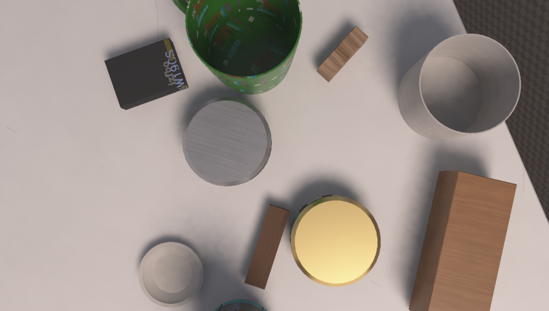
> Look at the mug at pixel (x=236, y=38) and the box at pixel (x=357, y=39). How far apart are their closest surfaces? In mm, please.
26
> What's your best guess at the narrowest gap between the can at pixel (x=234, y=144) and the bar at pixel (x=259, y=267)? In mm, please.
31
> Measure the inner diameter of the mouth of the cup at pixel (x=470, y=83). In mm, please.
84
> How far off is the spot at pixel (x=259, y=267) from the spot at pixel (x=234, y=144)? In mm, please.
122
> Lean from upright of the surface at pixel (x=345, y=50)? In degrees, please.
90
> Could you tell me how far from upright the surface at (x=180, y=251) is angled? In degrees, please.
51
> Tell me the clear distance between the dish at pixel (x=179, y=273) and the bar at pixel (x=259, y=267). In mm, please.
41
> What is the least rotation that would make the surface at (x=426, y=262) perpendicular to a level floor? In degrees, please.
0
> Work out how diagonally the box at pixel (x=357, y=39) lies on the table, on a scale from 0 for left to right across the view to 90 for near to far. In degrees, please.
48
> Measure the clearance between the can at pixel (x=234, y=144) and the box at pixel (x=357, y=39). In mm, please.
72
